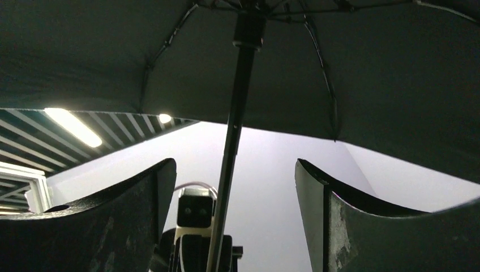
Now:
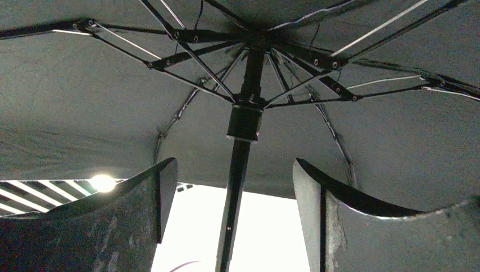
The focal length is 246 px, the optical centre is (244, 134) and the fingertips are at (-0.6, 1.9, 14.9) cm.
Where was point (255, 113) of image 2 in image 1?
[260, 19]
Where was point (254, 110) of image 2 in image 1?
[260, 16]
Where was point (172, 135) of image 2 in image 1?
[161, 66]
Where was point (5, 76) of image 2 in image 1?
out of view
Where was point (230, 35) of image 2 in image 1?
out of view
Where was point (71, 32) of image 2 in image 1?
out of view
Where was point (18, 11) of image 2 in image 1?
out of view
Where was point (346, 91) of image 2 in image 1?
[345, 2]
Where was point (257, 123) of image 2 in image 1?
[262, 30]
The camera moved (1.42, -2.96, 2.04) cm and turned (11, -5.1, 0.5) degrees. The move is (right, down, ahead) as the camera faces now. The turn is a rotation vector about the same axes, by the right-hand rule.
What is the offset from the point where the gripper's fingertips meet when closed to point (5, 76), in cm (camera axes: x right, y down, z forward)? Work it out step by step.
In image 1: out of view, so can't triangulate
Depth by eye ≈ 21.1 cm
Right of the camera ≈ -20.7 cm
Down from the camera ≈ -5.0 cm
Offset = (right, down, depth) − fingertips = (-20.7, -5.0, 21.1) − (-0.6, 1.9, 14.9) = (-20.1, -6.9, 6.2) cm
Between the fingers? no
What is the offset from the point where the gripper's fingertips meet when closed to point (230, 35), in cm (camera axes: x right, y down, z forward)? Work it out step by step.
In image 1: out of view, so can't triangulate
Depth by eye ≈ 14.7 cm
Right of the camera = (x − centre x) × depth / focal length = (230 − 244) × 14.7 / 246 = -0.8 cm
Down from the camera = (y − centre y) × depth / focal length = (35 − 134) × 14.7 / 246 = -5.9 cm
Offset = (right, down, depth) − fingertips = (-0.8, -5.9, 14.7) − (-0.6, 1.9, 14.9) = (-0.2, -7.8, -0.2) cm
Between the fingers? no
